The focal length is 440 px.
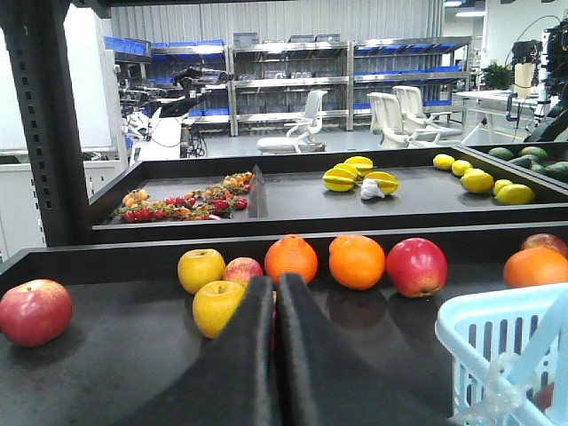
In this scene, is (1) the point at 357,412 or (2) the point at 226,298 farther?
(2) the point at 226,298

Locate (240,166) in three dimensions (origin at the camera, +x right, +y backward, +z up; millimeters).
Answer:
(-120, -1566, 95)

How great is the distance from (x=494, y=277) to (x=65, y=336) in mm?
707

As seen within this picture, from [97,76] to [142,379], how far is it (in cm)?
114.5

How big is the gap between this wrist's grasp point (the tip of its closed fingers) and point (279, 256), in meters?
0.615

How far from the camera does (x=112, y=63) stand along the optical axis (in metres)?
1.538

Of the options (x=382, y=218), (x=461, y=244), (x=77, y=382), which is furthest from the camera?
(x=382, y=218)

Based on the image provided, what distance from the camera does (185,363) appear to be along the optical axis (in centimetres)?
57.0

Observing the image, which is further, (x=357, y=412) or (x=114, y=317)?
(x=114, y=317)

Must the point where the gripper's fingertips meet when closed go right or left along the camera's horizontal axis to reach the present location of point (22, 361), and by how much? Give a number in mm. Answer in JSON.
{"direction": "left", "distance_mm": 330}

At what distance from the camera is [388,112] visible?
3.015 m

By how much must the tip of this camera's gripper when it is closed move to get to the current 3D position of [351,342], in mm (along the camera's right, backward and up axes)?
(105, -487, -175)

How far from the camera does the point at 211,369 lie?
0.241 feet

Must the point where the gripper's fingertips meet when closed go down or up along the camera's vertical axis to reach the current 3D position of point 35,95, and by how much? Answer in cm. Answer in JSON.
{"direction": "up", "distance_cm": 19.8}

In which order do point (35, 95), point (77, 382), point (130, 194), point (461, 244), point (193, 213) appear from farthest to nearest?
point (130, 194), point (193, 213), point (461, 244), point (35, 95), point (77, 382)

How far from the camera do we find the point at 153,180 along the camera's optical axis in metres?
1.541

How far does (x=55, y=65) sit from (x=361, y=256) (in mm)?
619

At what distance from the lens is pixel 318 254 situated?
813mm

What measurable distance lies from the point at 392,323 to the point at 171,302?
35.3 cm

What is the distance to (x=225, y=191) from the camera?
126.8 centimetres

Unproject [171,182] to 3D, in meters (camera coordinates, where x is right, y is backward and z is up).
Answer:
(-0.356, -1.521, 0.037)

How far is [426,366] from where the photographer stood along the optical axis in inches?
21.90

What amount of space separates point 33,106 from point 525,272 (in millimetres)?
845

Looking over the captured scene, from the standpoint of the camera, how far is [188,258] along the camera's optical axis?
0.737 meters

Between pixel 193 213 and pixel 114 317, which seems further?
pixel 193 213

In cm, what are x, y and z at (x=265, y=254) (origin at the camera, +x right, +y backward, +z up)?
(-1.6, -80.8, -11.3)

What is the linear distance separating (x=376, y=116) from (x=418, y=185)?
6.333ft
